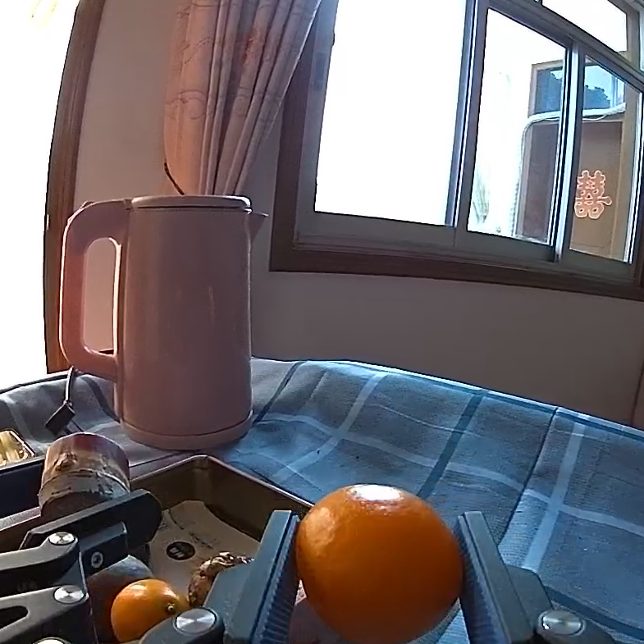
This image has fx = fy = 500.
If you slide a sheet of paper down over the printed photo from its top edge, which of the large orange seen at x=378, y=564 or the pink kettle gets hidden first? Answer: The pink kettle
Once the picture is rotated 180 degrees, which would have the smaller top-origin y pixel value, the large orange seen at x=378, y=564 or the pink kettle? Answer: The large orange
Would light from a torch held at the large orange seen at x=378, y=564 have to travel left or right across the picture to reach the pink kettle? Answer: Left
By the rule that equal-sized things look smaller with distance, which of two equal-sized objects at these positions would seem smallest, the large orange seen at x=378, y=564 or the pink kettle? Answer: The pink kettle
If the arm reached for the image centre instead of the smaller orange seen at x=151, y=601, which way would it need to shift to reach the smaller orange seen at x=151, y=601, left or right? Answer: Left
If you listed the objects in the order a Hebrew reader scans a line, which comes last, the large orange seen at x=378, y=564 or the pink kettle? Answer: The pink kettle
